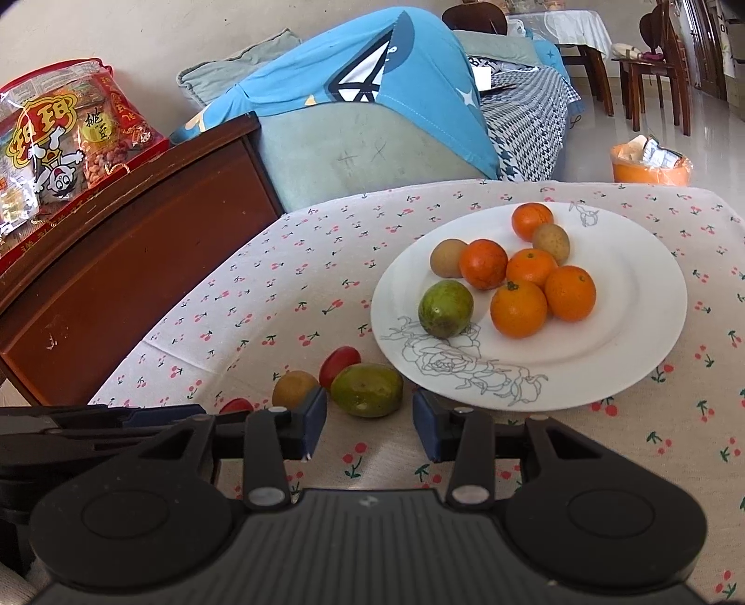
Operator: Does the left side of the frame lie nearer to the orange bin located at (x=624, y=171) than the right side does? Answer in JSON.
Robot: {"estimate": "no"}
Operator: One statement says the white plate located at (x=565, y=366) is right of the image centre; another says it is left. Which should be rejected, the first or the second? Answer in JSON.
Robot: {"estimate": "the second"}
